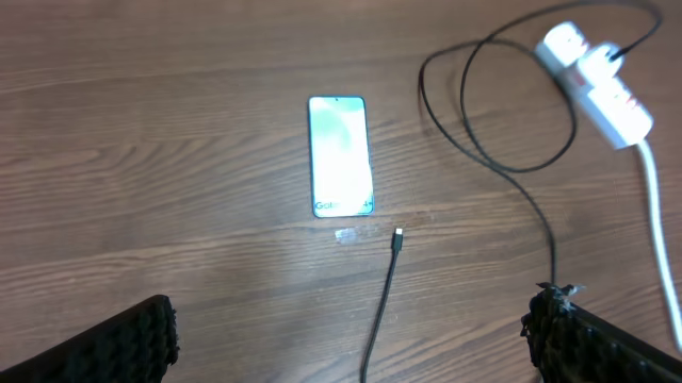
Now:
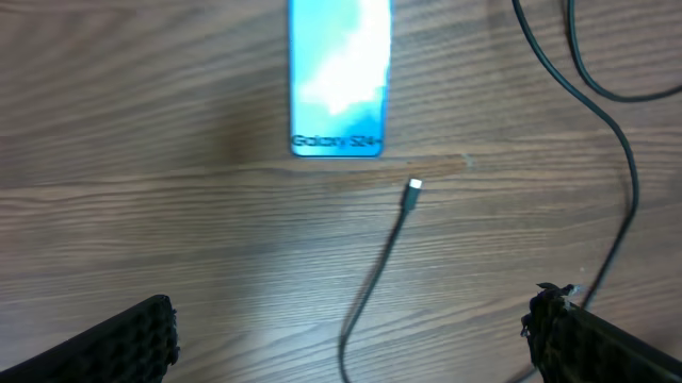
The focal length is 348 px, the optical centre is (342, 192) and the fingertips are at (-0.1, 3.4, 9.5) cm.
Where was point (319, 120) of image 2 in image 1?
[331, 192]
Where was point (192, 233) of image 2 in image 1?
[243, 279]
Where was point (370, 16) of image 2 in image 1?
[355, 134]
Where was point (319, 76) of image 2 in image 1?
[329, 166]
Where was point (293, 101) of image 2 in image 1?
[314, 182]
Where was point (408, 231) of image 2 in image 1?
[400, 268]
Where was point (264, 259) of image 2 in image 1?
[296, 297]
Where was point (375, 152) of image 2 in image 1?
[369, 211]
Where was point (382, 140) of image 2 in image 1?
[372, 203]
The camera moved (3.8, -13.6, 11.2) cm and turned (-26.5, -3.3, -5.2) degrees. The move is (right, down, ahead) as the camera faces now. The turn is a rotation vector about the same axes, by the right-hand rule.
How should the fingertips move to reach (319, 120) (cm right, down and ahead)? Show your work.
Same point in image 1: (331, 192)
Lens distortion: small
With the camera's turn undone = (331, 192) rotated by (26.5, 3.3, 5.2) degrees = (359, 19)
Shift in y = 19 - 120 = -101 px
Pixels from centre = 19 - 192 = -173 px
Depth = (focal length · move down - pixels from centre · move ahead) / shift = (348 · (-13.6) - (-173) · 11.2) / (-101) = (-4732.8 - (-1937.6)) / (-101) = -2795.2 / (-101) = 27.7 cm
Right of the camera = (x - centre x) · depth / focal length = (319 - 342) · 27.7 / 348 = -1.8 cm
Down from the camera = (y - centre y) · depth / focal length = (120 - 192) · 27.7 / 348 = -5.7 cm
From the fingertips = (right, down, depth) - fingertips = (-1.8, -5.7, 27.7) - (-0.1, 3.4, 9.5) = (-1.7, -9.1, 18.2) cm
Between the fingers? no
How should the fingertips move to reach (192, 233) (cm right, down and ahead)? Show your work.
Same point in image 1: (243, 279)
Lens distortion: small
With the camera's turn undone = (243, 279) rotated by (26.5, 3.3, 5.2) degrees = (265, 107)
Shift in y = 107 - 233 = -126 px
Pixels from centre = 107 - 192 = -85 px
Depth = (focal length · move down - pixels from centre · move ahead) / shift = (348 · (-13.6) - (-85) · 11.2) / (-126) = (-4732.8 - (-952)) / (-126) = -3780.8 / (-126) = 30.0 cm
Right of the camera = (x - centre x) · depth / focal length = (192 - 342) · 30.0 / 348 = -12.9 cm
Down from the camera = (y - centre y) · depth / focal length = (233 - 192) · 30.0 / 348 = 3.5 cm
From the fingertips = (right, down, depth) - fingertips = (-12.9, 3.5, 30.0) - (-0.1, 3.4, 9.5) = (-12.8, 0.1, 20.5) cm
Between the fingers? no
